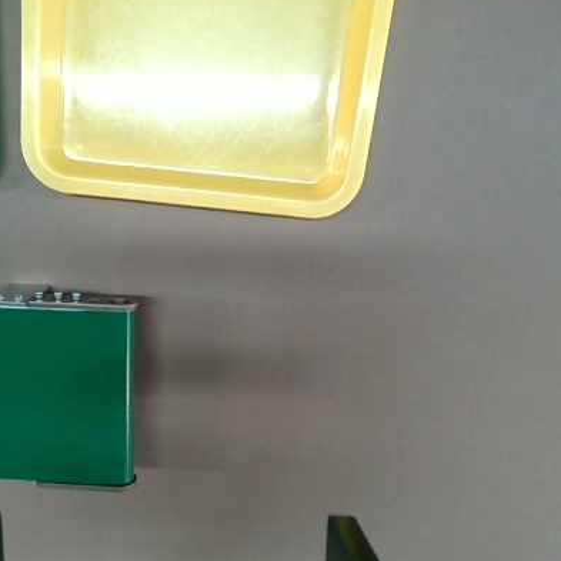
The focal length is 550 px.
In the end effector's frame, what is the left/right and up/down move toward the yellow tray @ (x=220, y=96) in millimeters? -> right: 25 / up: 210
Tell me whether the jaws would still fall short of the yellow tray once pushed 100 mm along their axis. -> Yes.
